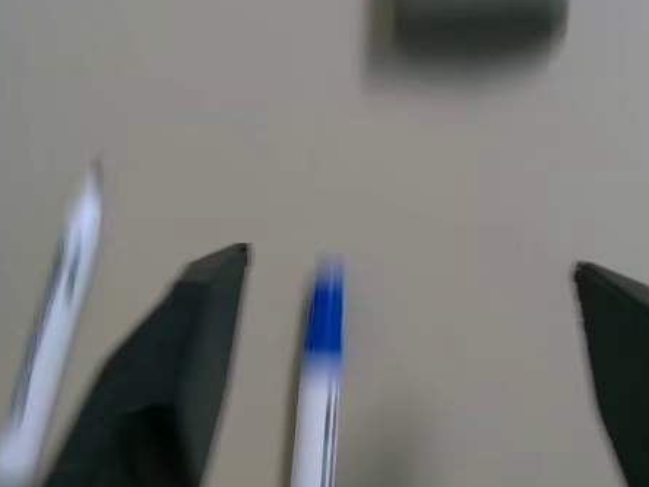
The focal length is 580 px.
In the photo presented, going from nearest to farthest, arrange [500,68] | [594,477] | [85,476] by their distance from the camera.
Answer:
1. [85,476]
2. [594,477]
3. [500,68]

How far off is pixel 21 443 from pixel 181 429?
0.527ft

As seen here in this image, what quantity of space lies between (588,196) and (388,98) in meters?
0.080

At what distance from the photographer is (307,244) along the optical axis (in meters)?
0.206

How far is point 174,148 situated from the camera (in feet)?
0.730

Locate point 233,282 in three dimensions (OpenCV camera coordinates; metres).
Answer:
(-0.018, 0.008, 0.116)

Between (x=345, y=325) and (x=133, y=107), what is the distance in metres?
0.120

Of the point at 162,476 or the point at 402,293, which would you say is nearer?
the point at 162,476

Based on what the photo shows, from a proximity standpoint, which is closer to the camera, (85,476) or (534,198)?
(85,476)

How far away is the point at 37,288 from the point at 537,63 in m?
0.204

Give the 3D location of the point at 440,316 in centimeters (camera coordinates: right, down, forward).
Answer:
(3.9, 2.5, 19.2)

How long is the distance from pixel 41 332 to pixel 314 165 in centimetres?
11.7

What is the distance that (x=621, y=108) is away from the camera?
0.200m

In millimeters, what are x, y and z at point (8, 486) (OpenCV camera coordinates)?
(-110, 85, 206)

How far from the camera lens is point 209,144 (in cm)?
22.1

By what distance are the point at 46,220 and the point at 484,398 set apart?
0.174m

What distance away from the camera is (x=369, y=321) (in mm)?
196

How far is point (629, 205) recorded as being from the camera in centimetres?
19.1

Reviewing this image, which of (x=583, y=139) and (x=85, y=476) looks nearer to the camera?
(x=85, y=476)

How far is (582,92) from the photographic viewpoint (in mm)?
204

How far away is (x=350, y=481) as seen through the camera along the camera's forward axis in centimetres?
18.6

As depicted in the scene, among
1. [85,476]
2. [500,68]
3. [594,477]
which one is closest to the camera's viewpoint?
[85,476]

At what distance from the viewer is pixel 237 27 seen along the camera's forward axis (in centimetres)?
23.0
